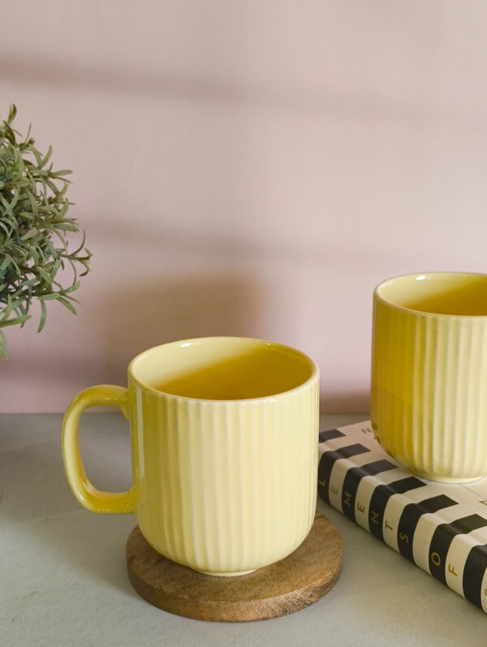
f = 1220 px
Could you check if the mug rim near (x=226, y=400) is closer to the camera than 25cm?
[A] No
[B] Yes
[A]
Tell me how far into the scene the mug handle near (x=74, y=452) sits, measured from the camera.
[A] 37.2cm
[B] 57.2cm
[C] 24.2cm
[B]
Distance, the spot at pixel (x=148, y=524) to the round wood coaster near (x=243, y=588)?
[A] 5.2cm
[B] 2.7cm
[A]
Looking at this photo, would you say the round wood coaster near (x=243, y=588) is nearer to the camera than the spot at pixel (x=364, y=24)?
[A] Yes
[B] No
[A]
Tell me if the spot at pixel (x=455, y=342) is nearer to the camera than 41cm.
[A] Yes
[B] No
[B]
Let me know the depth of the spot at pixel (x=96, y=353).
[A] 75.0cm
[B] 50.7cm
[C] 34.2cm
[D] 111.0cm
[A]
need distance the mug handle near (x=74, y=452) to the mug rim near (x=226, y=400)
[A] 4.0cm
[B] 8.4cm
[B]
